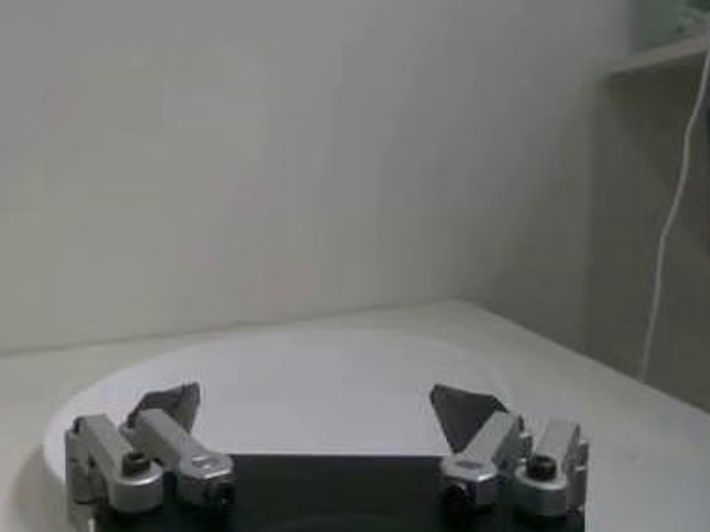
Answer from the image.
### Work out how far point (298, 439) is from the camera's viewpoint.
(A) 17.2 inches
(B) 9.3 inches
A

### Can you tell me which is farther away, point (38, 176) or point (482, 103)?
(A) point (38, 176)
(B) point (482, 103)
B

### Okay, point (340, 448) versus point (512, 98): which one's closer to the camera?
(A) point (340, 448)
(B) point (512, 98)
A

### From this vantage point, how far off is point (4, 58)?
(A) 116.7 inches
(B) 24.4 inches
(C) 53.3 inches
B

### Checking: how far is point (294, 135) from my camera right now?
(A) 8.4 inches
(B) 29.0 inches
(C) 19.1 inches
(D) 12.6 inches
B

